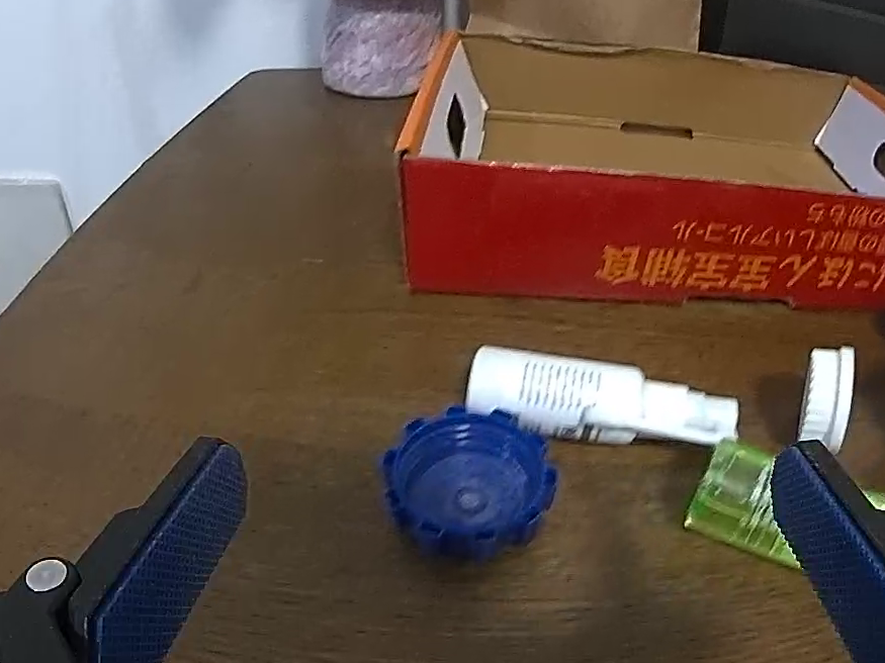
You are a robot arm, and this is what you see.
Sweeping your eyes across the image from right to left, which do you reach first, the white spray bottle at (593, 395) or the green bottle at (744, 501)? the green bottle
Reading across the image the way English is read, which one comes earlier, the blue ridged lid or the green bottle at (744, 501)? the blue ridged lid
A tight bounding box around the white cap at (827, 390) must grow to also include the white spray bottle at (593, 395). Which side edge has to be pushed outward, the left or right one? left
Keeping the blue ridged lid visible while masking the white cap at (827, 390), from which side of the image should a card slide in: left or right? right
In top-left-origin pixel coordinates, is the y of the white cap at (827, 390) minus the y of the blue ridged lid negative or positive? negative
